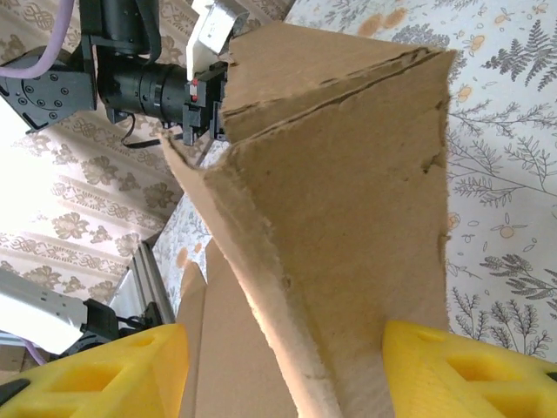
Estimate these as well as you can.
**Question:** Is the paper box near column 362, row 122 on the gripper's line, within 0.027m? (yes/no)
**Answer:** no

**Question:** From this vantage point, how far off is the paper box near column 362, row 122?
**Answer:** 0.073m

